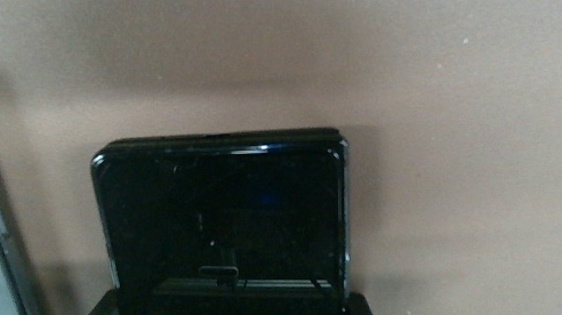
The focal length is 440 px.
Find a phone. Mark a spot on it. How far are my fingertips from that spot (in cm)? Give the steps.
Where the fingertips would meet: pixel (239, 309), depth ≈ 16.4 cm
Phone: pixel (226, 224), depth ≈ 12.8 cm
Forward = object depth - fingertip depth = 12.8 - 16.4 = -3.6 cm
Right of the fingertips ≈ -0.1 cm
Down from the fingertips ≈ -3.8 cm
Distance = √(forward² + right² + down²) = √((-3.6)² + (-0.1)² + (-3.8)²) = 5.2 cm
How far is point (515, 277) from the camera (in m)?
0.14
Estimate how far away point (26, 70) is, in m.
0.12
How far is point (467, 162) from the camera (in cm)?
12.8
